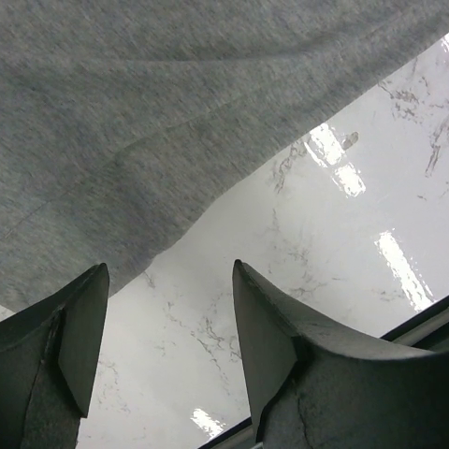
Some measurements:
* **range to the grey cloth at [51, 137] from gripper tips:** 11 cm
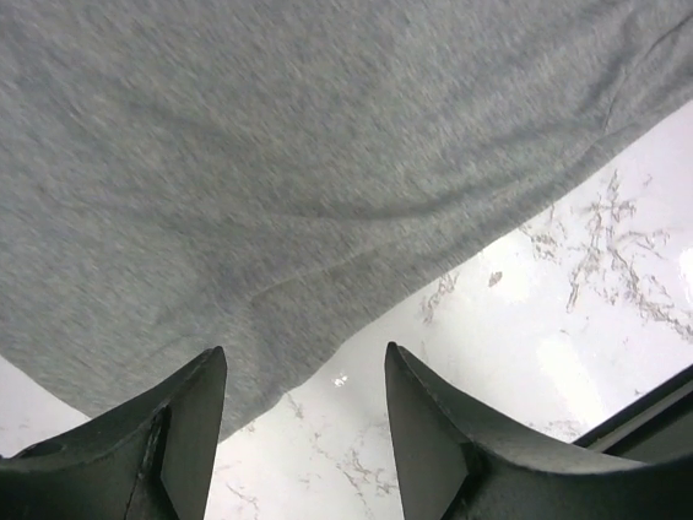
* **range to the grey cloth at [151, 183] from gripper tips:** 15 cm
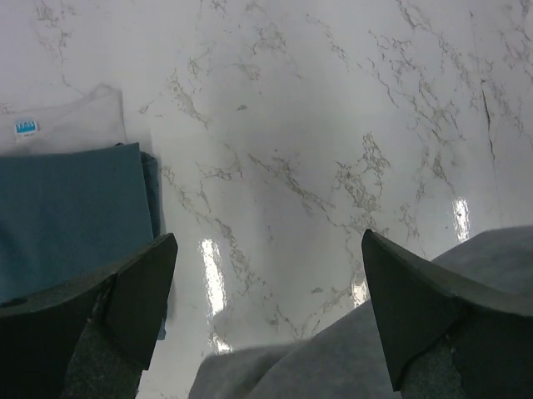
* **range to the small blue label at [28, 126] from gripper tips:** 35 cm
